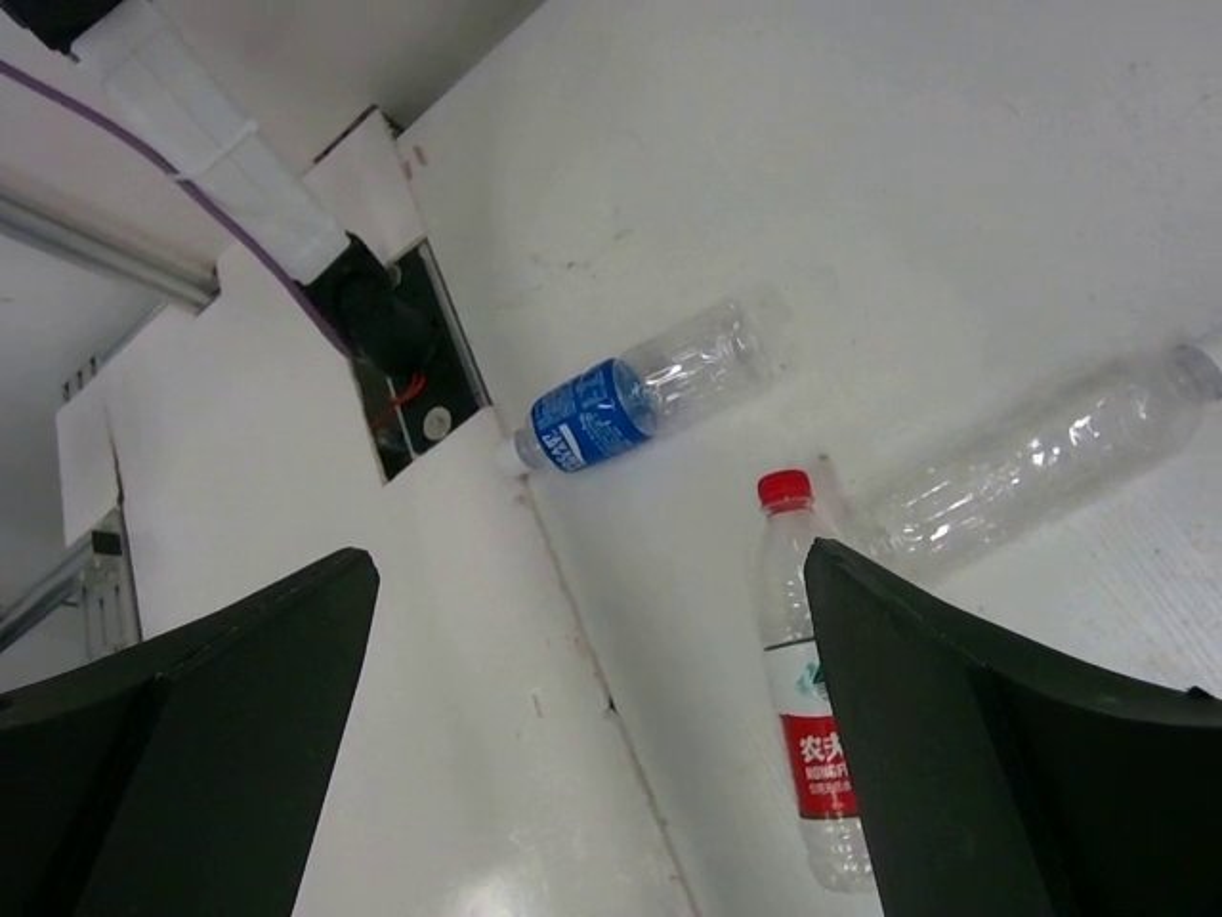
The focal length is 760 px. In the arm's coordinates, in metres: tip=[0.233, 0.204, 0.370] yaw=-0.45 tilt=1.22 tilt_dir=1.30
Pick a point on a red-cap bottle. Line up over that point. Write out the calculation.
Red-cap bottle: pixel (812, 736)
Spot straight below the gripper: (872, 651)
Error right in the picture: about -0.026 m
Error up in the picture: about -0.046 m
Picture right, in the arm's axes = (cos(yaw), sin(yaw)) = (cos(-0.45), sin(-0.45)) = (0.900, -0.435)
Picture up, in the arm's axes = (-sin(yaw), cos(yaw)) = (0.435, 0.900)
Move = error right * picture right + error up * picture up = -0.026 * (0.900, -0.435) + (-0.046) * (0.435, 0.900) = (-0.043, -0.030) m
Goal = tip + move = (0.233, 0.204) + (-0.043, -0.030) = (0.190, 0.174) m
Distance to move = sqrt((-0.043)^2 + (-0.030)^2) = 0.052 m
Lined up to begin with (within 0.02 m)? 0.052 >= 0.02, so no
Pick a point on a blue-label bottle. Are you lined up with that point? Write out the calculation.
Blue-label bottle: pixel (621, 402)
Spot straight below the gripper: (872, 651)
Error right in the picture: about -0.135 m
Error up in the picture: about 0.166 m
Picture right, in the arm's axes = (cos(yaw), sin(yaw)) = (cos(-0.45), sin(-0.45)) = (0.900, -0.435)
Picture up, in the arm's axes = (-sin(yaw), cos(yaw)) = (0.435, 0.900)
Move = error right * picture right + error up * picture up = -0.135 * (0.900, -0.435) + 0.166 * (0.435, 0.900) = (-0.049, 0.208) m
Goal = tip + move = (0.233, 0.204) + (-0.049, 0.208) = (0.184, 0.412) m
Distance to move = sqrt((-0.049)^2 + 0.208^2) = 0.214 m
Lined up (within 0.02 m)? 0.214 >= 0.02, so no
